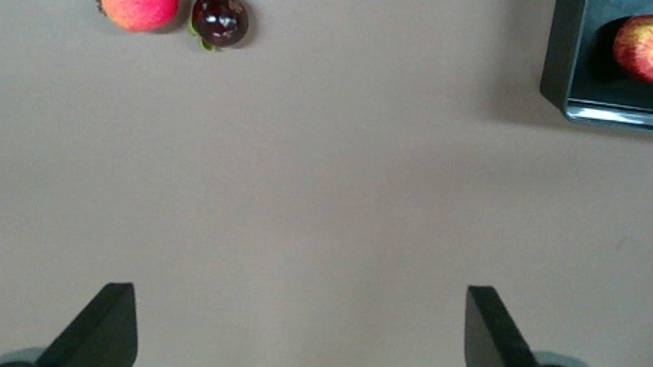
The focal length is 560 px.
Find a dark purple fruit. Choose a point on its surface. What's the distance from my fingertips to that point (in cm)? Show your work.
Where the fingertips would meet: at (300, 314), depth ≈ 16.4 cm
Dark purple fruit: at (220, 13), depth ≈ 58.2 cm
Ahead = object depth − fingertip depth = 58.2 − 16.4 = 41.8 cm
Right of the fingertips ≈ -10.9 cm
Down from the fingertips ≈ -15.5 cm
Distance = √(ahead² + right² + down²) = √(41.8² + (-10.9)² + (-15.5)²) = 45.9 cm
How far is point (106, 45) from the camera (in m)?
0.645
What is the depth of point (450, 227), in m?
0.666
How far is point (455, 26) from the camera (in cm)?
62.7
